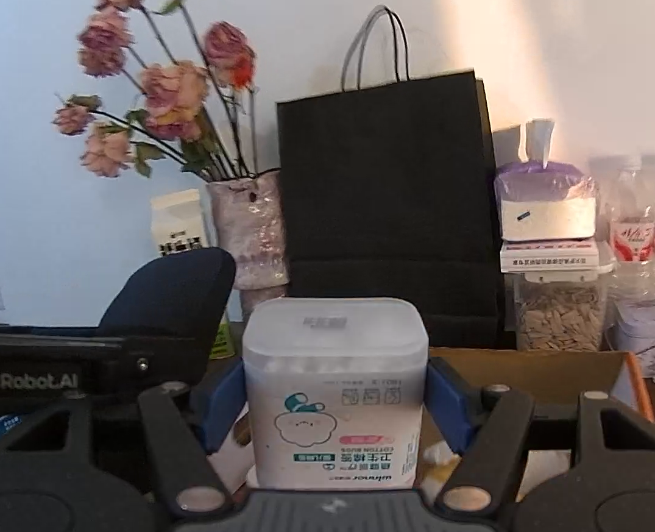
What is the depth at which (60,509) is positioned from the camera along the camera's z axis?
4.8 centimetres

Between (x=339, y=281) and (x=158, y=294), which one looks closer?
(x=158, y=294)

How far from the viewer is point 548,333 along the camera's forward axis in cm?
44.3

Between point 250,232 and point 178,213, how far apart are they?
0.103 metres

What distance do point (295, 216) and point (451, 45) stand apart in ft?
0.979

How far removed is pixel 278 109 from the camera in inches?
21.03

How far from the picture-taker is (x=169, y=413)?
8.3 cm

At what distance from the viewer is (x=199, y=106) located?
1.643 feet

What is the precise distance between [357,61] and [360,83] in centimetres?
3.0

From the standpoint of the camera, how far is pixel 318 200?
1.766ft

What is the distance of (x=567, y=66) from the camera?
0.459 m

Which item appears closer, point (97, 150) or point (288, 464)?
point (288, 464)

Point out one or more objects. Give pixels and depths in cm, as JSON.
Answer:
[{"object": "red cardboard box", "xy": [633, 372], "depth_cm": 29.3}, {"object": "inverted white cotton bud box", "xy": [334, 387], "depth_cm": 11.8}]

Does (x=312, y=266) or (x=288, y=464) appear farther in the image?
(x=312, y=266)

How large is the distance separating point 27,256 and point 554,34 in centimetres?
136.3

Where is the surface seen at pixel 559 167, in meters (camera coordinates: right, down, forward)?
(0.227, -0.095, 0.395)

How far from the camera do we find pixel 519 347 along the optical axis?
46.8 cm

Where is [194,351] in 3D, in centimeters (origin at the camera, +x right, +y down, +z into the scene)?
(-6.2, 4.0, 20.3)
